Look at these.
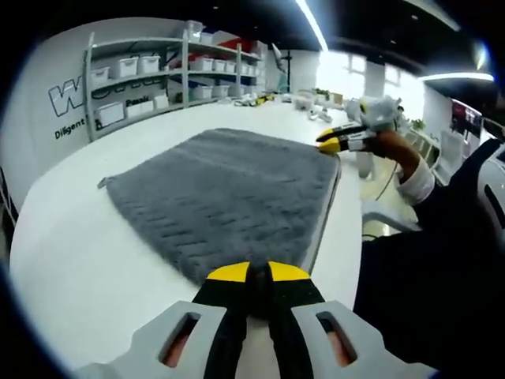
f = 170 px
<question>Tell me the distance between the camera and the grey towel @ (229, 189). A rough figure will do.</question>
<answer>215 mm</answer>
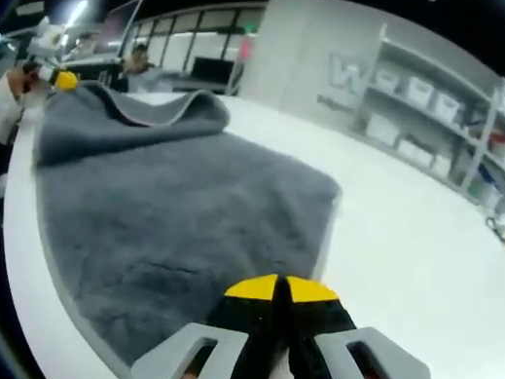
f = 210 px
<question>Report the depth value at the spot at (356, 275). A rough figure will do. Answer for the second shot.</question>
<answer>146 mm</answer>
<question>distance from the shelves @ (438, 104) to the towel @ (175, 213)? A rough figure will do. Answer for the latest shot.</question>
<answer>2378 mm</answer>
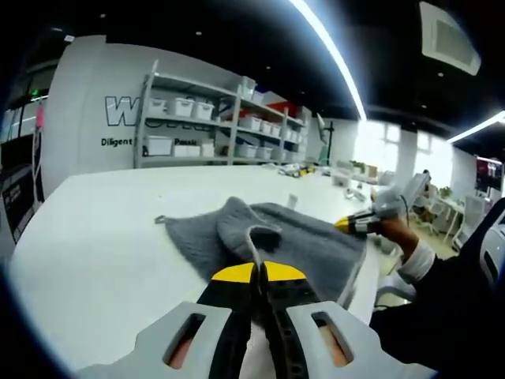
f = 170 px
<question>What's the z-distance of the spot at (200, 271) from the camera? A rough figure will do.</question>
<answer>210 mm</answer>
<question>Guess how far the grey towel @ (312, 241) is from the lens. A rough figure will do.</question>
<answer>311 mm</answer>
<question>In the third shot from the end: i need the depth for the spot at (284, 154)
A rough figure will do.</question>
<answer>313 mm</answer>
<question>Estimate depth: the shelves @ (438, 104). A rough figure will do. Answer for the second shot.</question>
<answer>1307 mm</answer>
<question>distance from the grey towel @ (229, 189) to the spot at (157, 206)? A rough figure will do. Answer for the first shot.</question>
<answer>96 mm</answer>
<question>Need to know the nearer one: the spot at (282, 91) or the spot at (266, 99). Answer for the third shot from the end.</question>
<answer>The spot at (266, 99)</answer>
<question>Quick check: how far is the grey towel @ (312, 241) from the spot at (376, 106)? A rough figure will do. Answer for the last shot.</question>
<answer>5590 mm</answer>
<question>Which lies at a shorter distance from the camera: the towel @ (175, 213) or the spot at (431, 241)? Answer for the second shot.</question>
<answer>The towel @ (175, 213)</answer>
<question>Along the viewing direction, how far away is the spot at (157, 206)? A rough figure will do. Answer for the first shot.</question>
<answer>180 mm</answer>
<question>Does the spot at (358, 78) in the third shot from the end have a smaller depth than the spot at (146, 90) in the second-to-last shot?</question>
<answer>No</answer>
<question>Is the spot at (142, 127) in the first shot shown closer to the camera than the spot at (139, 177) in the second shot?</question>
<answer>No</answer>
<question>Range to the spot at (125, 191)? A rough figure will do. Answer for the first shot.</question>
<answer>203 mm</answer>
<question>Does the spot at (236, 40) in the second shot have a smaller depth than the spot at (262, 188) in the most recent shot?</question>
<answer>No</answer>
